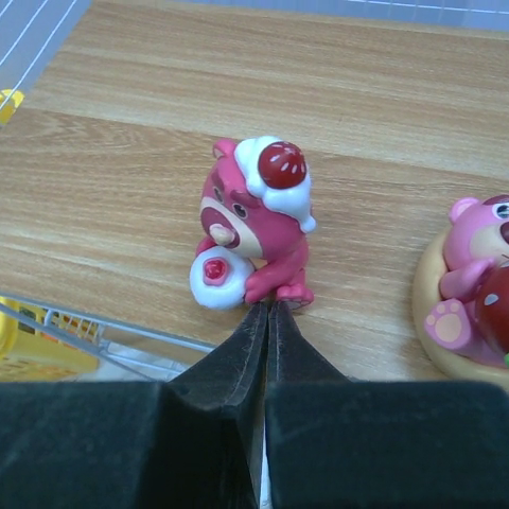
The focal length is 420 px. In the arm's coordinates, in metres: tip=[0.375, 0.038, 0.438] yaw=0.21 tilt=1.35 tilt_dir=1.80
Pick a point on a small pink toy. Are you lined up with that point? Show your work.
Small pink toy: at (257, 209)
Going straight down, the gripper lands at: (270, 311)
Error right in the picture ≈ 0.002 m
Error up in the picture ≈ 0.014 m
Picture right, in the arm's axes = (cos(yaw), sin(yaw)) = (cos(0.21), sin(0.21)) = (0.978, 0.208)
Picture up, in the arm's axes = (-sin(yaw), cos(yaw)) = (-0.208, 0.978)
Move = error right × picture right + error up × picture up = 0.002 × (0.978, 0.208) + 0.014 × (-0.208, 0.978) = (-0.001, 0.014) m
New position = tip + move = (0.375, 0.038) + (-0.001, 0.014) = (0.374, 0.052) m
Distance to move = √((-0.001)² + 0.014²) = 0.014 m
Lined up (within 0.02 m)? 0.014 < 0.02, so yes
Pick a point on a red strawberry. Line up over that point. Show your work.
Red strawberry: at (282, 169)
Going straight down, the gripper lands at: (270, 311)
Error right in the picture ≈ 0.010 m
Error up in the picture ≈ 0.018 m
Picture right, in the arm's axes = (cos(yaw), sin(yaw)) = (cos(0.21), sin(0.21)) = (0.978, 0.208)
Picture up, in the arm's axes = (-sin(yaw), cos(yaw)) = (-0.208, 0.978)
Move = error right × picture right + error up × picture up = 0.010 × (0.978, 0.208) + 0.018 × (-0.208, 0.978) = (0.006, 0.020) m
New position = tip + move = (0.375, 0.038) + (0.006, 0.020) = (0.381, 0.058) m
Distance to move = √(0.006² + 0.020²) = 0.021 m
Lined up to begin with (within 0.02 m)? 0.021 ≥ 0.02, so no
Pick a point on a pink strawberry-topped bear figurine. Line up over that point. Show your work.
Pink strawberry-topped bear figurine: at (499, 228)
Going straight down, the gripper lands at: (270, 311)
Error right in the picture ≈ 0.072 m
Error up in the picture ≈ 0.011 m
Picture right, in the arm's axes = (cos(yaw), sin(yaw)) = (cos(0.21), sin(0.21)) = (0.978, 0.208)
Picture up, in the arm's axes = (-sin(yaw), cos(yaw)) = (-0.208, 0.978)
Move = error right × picture right + error up × picture up = 0.072 × (0.978, 0.208) + 0.011 × (-0.208, 0.978) = (0.068, 0.026) m
New position = tip + move = (0.375, 0.038) + (0.068, 0.026) = (0.443, 0.064) m
Distance to move = √(0.068² + 0.026²) = 0.073 m
Lined up to begin with (within 0.02 m)? 0.073 ≥ 0.02, so no
